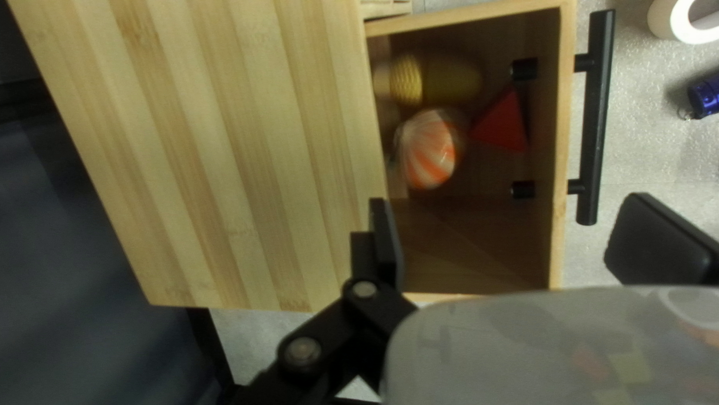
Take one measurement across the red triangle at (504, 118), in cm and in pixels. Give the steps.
Physical size ~ 4.4 cm
Edges: (496, 146), (513, 89)
Size in pixels = sqrt((513 - 496)**2 + (146 - 89)**2) = 59 px
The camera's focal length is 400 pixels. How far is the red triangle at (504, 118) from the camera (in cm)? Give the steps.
Distance = focal length * physical size / size in pixels = 400 * 4.4 / 59 = 29.8 cm
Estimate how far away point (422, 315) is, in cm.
8.0
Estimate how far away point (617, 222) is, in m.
0.150
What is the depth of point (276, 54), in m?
0.191
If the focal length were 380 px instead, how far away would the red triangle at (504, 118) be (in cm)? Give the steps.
Distance = focal length * physical size / size in pixels = 380 * 4.4 / 59 = 28.3 cm
